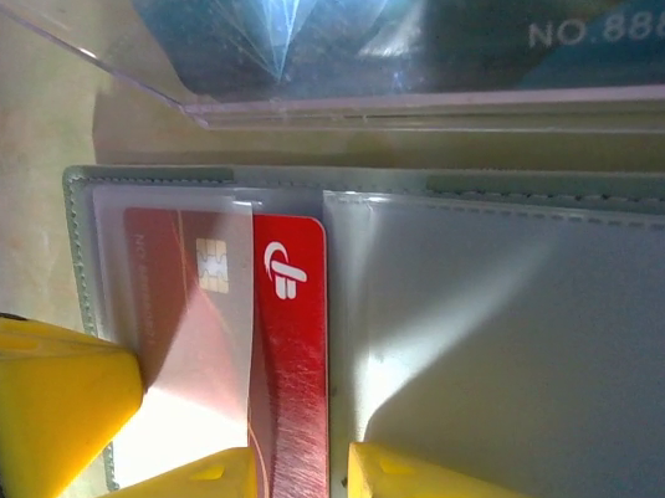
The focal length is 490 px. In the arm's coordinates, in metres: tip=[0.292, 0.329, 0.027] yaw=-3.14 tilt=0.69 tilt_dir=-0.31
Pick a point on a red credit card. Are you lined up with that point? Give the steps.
Red credit card: pixel (290, 354)
Where the gripper would land if lowered straight down: (314, 458)
Gap right in the picture ≈ -0.004 m
Gap up in the picture ≈ 0.021 m
Picture right, in the arm's axes = (cos(yaw), sin(yaw)) = (cos(-3.14), sin(-3.14)) = (-1.000, -0.002)
Picture up, in the arm's axes = (-sin(yaw), cos(yaw)) = (0.002, -1.000)
Move = gap right × picture right + gap up × picture up = -0.004 × (-1.000, -0.002) + 0.021 × (0.002, -1.000) = (0.004, -0.021) m
Target = tip + move = (0.292, 0.329) + (0.004, -0.021) = (0.296, 0.308) m
Distance to move = √(0.004² + (-0.021)²) = 0.021 m
Lined up (within 0.02 m)? 0.021 ≥ 0.02, so no
